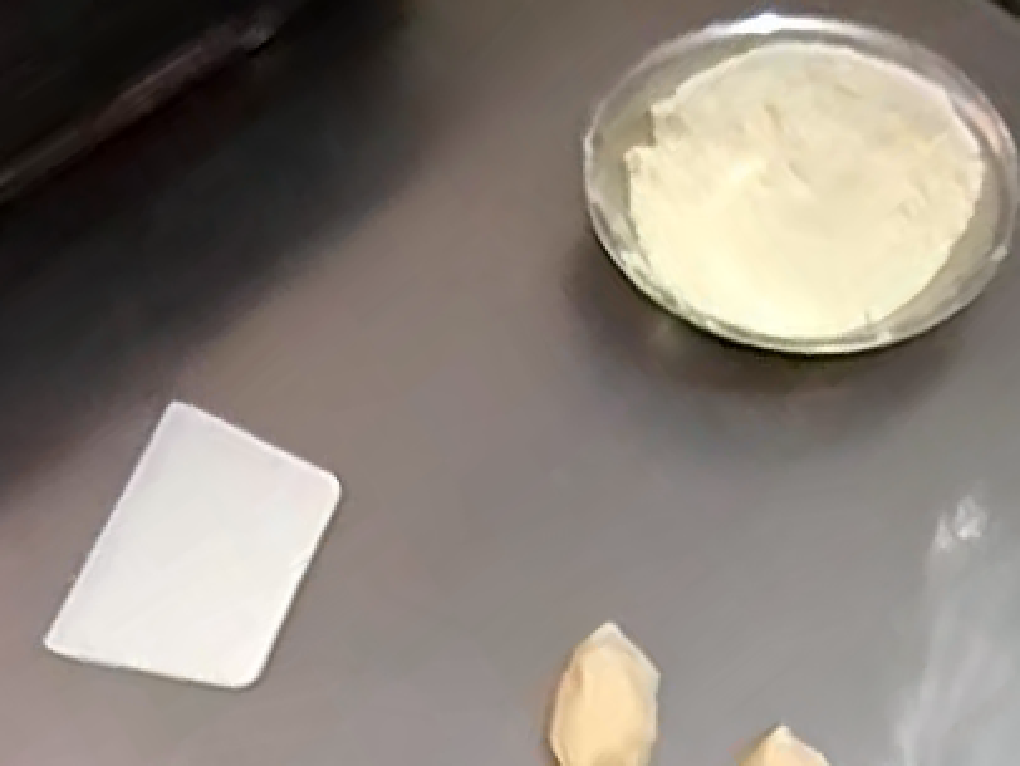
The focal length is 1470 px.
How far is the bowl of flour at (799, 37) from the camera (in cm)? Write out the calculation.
Edges: (583, 184), (1019, 184)
True size: about 20.8 cm
Size in pixels = 1019 - 583 = 436 px
Distance = focal length * true size / size in pixels = 1470 * 20.8 / 436 = 70.1 cm
